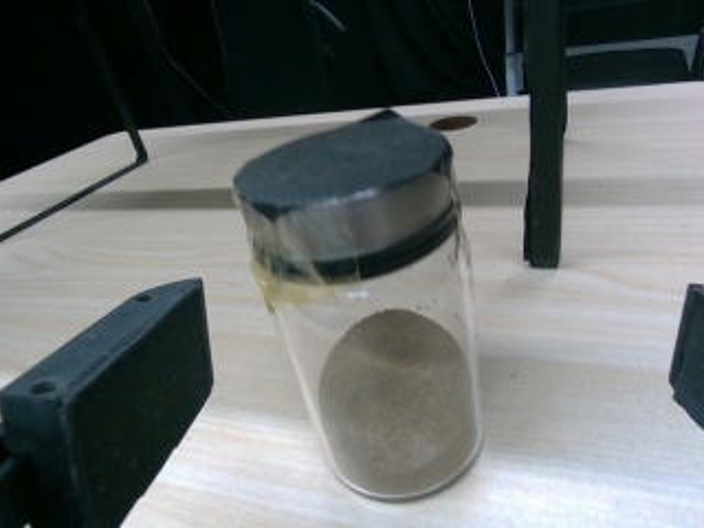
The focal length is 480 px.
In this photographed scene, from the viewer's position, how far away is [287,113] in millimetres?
1845

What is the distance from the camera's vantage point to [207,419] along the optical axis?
0.203m

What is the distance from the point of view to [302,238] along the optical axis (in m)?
0.103

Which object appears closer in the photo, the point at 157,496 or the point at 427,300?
the point at 427,300

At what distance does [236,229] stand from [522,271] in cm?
21.1

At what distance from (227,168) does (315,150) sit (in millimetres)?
389

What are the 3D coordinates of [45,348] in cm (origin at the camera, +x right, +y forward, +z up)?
(-16.8, 27.8, -4.7)

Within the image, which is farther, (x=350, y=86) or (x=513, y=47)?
(x=350, y=86)

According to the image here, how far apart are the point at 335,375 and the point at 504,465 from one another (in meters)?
0.072

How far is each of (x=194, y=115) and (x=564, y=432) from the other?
5.886 feet

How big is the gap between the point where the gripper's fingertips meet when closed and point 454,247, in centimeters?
1.5

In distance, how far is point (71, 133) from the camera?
1.478 m

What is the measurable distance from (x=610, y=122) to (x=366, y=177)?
38.0 cm

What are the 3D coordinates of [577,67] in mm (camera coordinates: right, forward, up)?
(665, 1348, 582)

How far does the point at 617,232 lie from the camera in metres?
0.253

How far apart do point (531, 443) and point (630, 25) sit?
196.1 cm

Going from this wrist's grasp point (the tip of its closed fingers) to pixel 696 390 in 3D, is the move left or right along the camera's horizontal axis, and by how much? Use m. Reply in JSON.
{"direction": "right", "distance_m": 0.044}

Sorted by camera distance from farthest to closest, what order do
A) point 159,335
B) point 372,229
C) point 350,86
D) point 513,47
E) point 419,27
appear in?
1. point 419,27
2. point 350,86
3. point 513,47
4. point 372,229
5. point 159,335

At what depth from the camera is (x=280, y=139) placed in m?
0.547

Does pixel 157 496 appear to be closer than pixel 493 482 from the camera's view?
No

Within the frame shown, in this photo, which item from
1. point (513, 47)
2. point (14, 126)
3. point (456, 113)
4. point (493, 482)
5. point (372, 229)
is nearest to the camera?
point (372, 229)

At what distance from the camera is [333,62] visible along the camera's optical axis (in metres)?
1.843

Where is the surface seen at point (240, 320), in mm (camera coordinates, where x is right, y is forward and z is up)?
(-58, 259, -30)

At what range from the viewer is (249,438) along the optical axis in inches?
7.46

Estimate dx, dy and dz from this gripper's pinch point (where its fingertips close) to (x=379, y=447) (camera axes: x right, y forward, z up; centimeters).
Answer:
(-1.1, 2.9, -4.7)

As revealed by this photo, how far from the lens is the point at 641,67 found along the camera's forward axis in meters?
1.242

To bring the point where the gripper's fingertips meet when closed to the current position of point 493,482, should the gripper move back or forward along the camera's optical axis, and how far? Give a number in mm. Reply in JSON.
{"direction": "forward", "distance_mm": 39}
